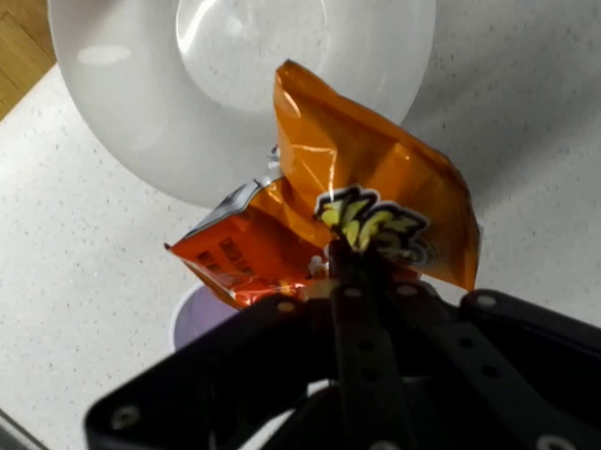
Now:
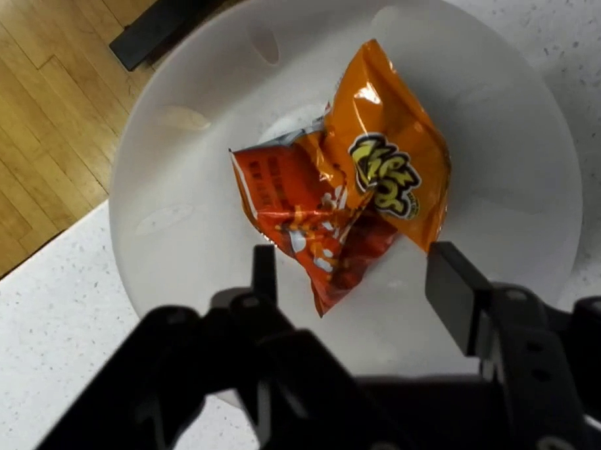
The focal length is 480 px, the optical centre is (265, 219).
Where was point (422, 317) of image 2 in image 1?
hidden
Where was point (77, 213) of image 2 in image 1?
hidden
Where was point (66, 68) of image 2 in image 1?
[20, 24]
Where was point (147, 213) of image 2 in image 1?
[85, 37]
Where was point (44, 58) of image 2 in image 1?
out of view
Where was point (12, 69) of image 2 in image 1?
out of view
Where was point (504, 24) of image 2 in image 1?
out of view
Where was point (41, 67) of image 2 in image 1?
out of view
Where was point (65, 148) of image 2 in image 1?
hidden
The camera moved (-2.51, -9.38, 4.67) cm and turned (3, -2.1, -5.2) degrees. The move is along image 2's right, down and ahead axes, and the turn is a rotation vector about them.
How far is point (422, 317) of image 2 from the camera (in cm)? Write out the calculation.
Match in image 1: hidden, so can't triangulate
Estimated depth ≈ 26.7 cm
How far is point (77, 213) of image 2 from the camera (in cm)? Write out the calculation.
Match in image 1: hidden, so can't triangulate
Estimated depth ≈ 125.0 cm
